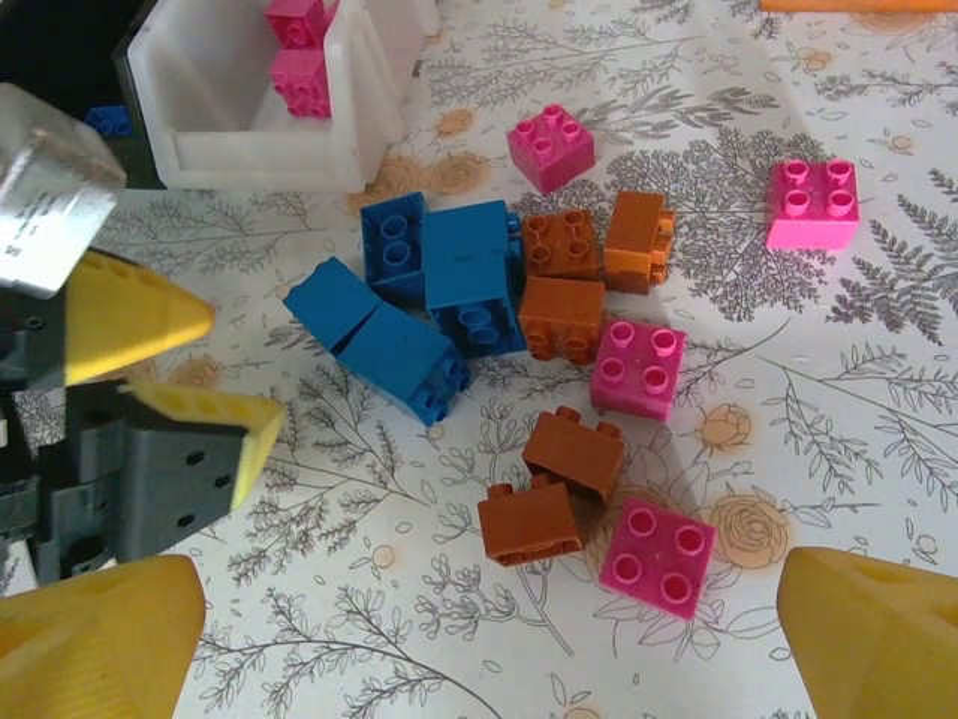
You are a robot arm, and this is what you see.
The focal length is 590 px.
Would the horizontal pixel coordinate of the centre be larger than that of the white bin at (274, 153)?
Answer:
Yes.
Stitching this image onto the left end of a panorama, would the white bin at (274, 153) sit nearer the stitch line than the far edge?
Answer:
No.
